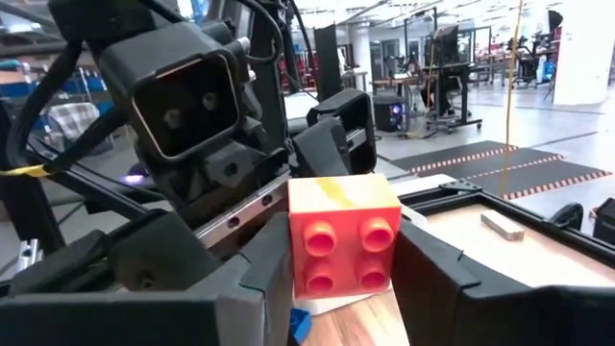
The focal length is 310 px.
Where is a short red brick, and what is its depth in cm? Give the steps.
Position in the image: (342, 240)
Edge pixels: (342, 175), (350, 296)
Size in pixels = √((350 - 342)² + (296 - 175)²) = 121 px
Real size ≈ 3.8 cm
Depth = focal length × real size / size in pixels = 310 × 3.8 / 121 = 9.7 cm
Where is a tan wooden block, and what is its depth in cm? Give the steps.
Position in the image: (503, 225)
Edge pixels: (483, 212), (523, 239)
Size in pixels = √((523 - 483)² + (239 - 212)²) = 48 px
Real size ≈ 7.3 cm
Depth = focal length × real size / size in pixels = 310 × 7.3 / 48 = 47.1 cm
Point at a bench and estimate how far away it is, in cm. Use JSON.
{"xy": [539, 255], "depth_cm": 43.1}
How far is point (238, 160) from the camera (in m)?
0.155
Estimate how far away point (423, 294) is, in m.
0.078
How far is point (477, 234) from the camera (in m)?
0.504
